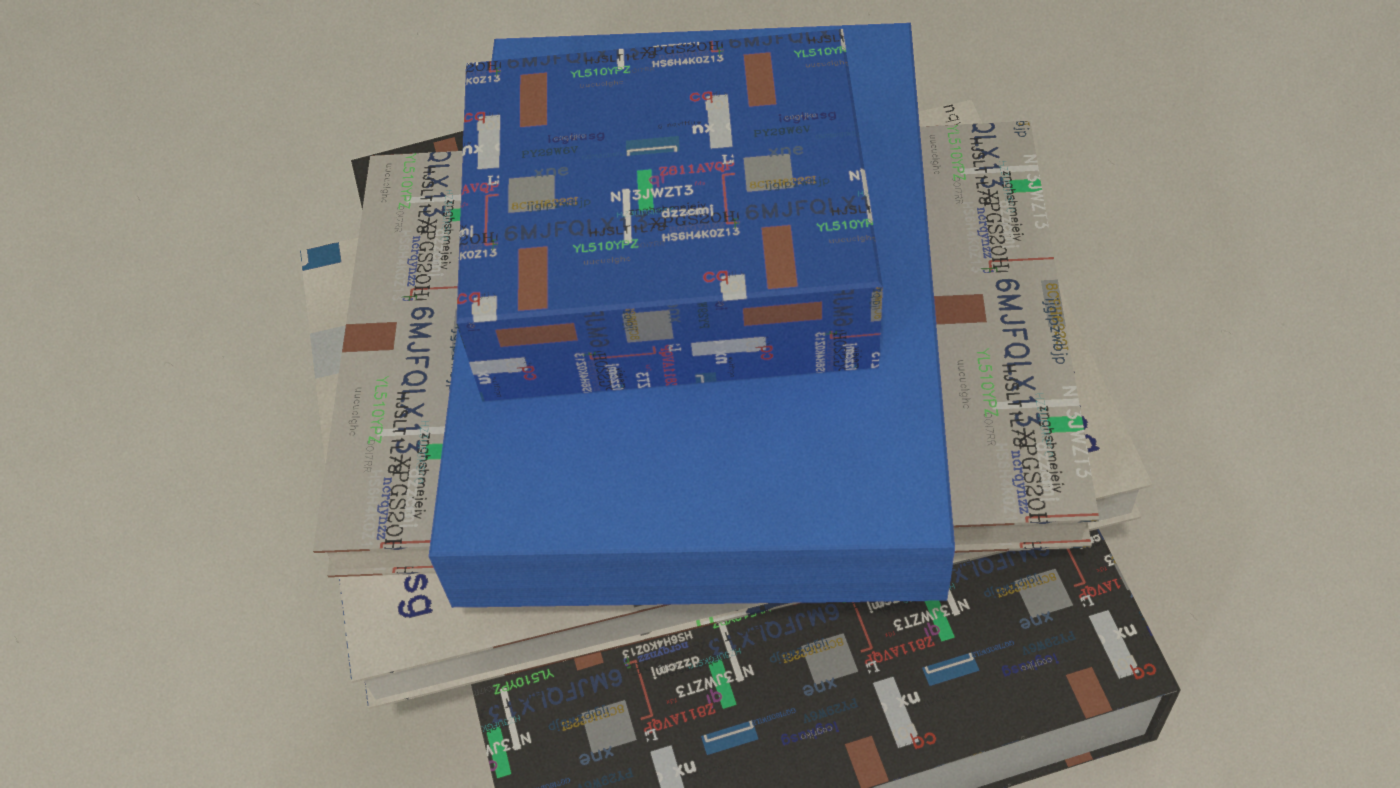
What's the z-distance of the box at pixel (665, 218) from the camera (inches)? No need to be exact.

13 inches

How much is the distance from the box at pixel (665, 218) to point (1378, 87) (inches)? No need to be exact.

11 inches

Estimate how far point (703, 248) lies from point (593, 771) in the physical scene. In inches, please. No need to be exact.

5 inches

